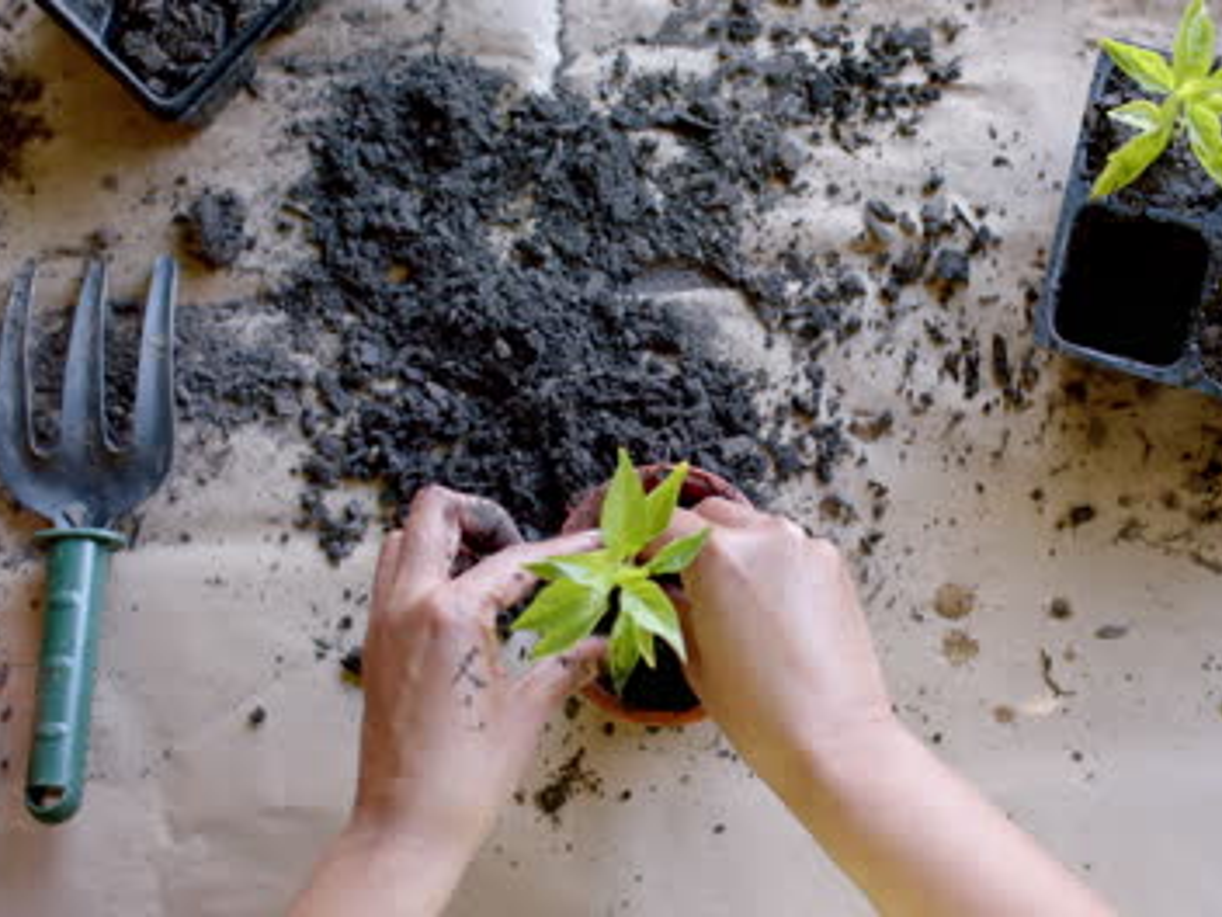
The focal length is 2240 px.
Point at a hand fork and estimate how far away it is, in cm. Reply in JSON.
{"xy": [78, 501], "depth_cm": 101.9}
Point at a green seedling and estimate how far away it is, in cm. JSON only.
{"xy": [616, 578], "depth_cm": 84.0}
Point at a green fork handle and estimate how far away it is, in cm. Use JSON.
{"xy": [67, 668], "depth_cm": 99.5}
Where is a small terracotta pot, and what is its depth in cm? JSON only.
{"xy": [678, 599], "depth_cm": 91.9}
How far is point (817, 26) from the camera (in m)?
1.086
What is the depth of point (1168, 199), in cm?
100.3
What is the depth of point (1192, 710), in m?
1.037
